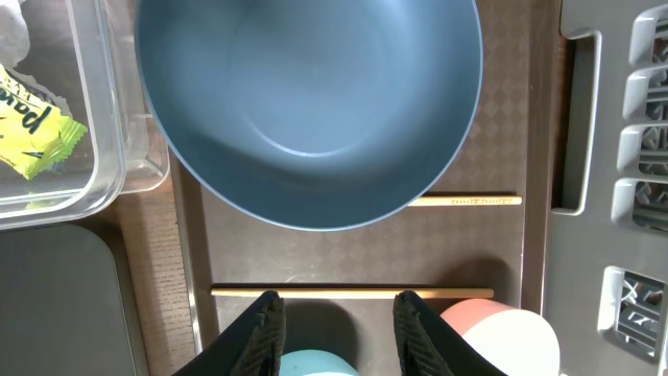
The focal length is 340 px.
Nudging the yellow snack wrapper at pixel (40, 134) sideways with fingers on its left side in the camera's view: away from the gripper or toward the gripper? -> toward the gripper
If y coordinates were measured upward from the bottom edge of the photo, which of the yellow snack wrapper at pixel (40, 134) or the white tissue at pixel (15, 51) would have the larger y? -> the white tissue
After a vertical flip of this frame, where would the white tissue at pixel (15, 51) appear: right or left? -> left
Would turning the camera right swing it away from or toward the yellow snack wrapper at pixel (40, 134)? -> away from
